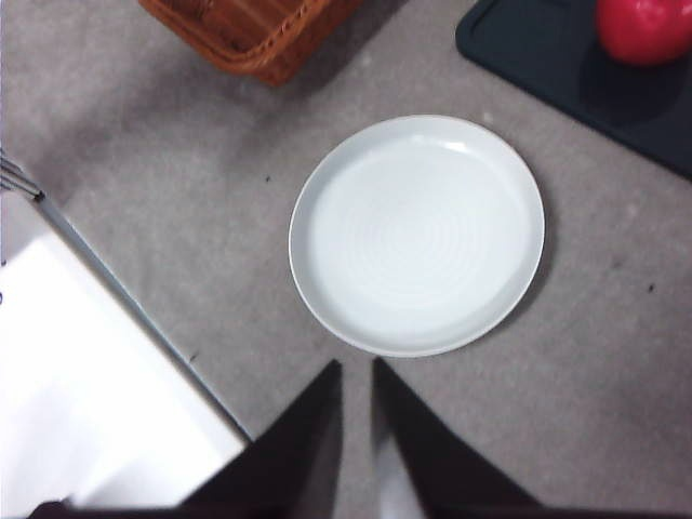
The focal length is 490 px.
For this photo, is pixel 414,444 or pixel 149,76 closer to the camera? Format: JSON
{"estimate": "pixel 414,444"}
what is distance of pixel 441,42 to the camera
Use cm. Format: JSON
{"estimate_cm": 42}
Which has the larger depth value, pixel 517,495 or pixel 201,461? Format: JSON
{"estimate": "pixel 201,461"}
